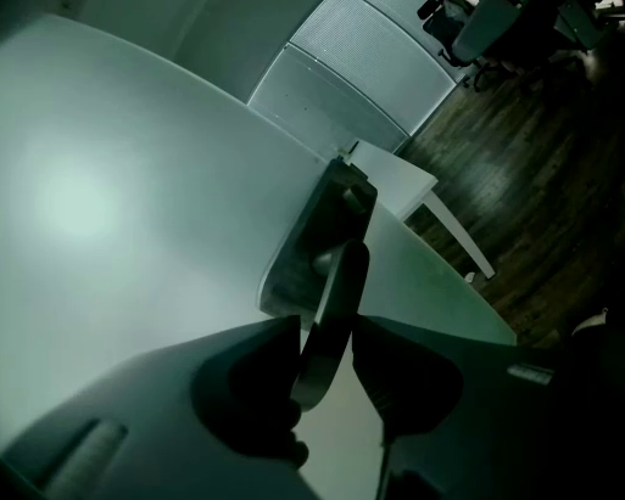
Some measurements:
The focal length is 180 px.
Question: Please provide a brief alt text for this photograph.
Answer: Robotic gripper at a lever handle

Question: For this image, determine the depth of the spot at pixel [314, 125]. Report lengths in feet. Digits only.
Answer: 7.0

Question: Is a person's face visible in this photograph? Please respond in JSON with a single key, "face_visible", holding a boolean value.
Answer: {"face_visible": false}

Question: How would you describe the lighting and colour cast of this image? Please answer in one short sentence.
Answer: The image is dimly lit with a greenish cast, apart from a bright glare on the pale surface at the left.

